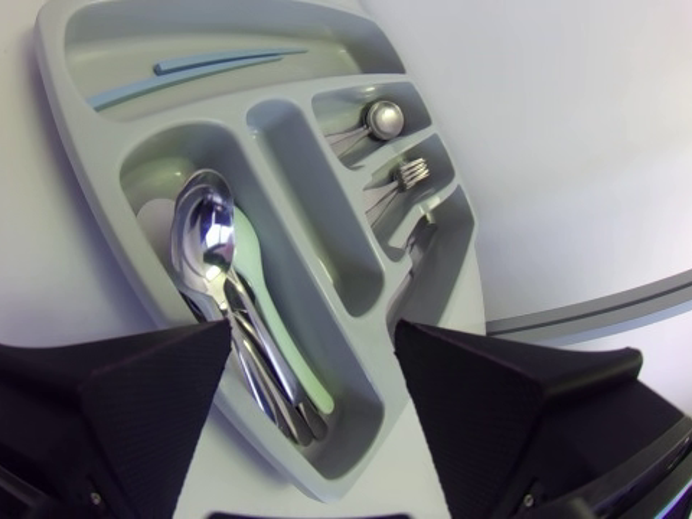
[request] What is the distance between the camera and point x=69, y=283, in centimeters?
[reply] About 9.5 centimeters.
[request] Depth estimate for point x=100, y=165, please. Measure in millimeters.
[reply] About 86 millimeters.
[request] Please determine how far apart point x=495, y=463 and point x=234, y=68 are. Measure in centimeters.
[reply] About 24.5 centimeters.
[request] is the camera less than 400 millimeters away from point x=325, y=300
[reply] Yes.
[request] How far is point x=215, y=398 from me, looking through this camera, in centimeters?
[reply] About 11.3 centimeters.
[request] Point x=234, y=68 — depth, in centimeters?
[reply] About 18.8 centimeters.
